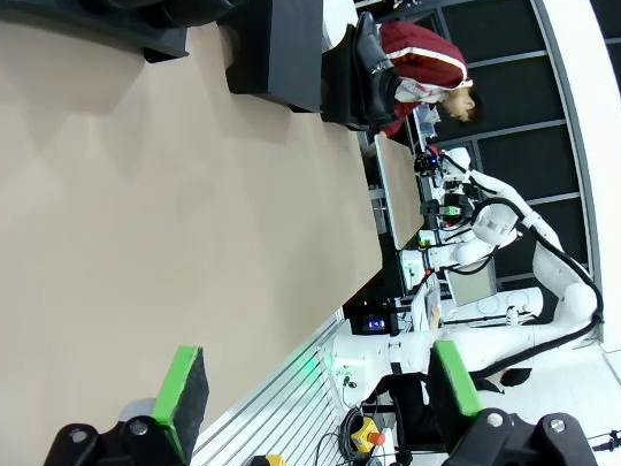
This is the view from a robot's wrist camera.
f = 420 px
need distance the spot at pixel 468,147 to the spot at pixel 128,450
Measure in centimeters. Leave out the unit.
481.2
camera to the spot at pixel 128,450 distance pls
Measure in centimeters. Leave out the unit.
8.9
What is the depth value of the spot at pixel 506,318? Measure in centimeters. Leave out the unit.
291.2
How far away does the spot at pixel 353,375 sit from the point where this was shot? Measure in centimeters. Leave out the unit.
105.0
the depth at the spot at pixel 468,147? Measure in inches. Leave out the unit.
174.1
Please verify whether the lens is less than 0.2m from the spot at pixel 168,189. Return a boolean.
false
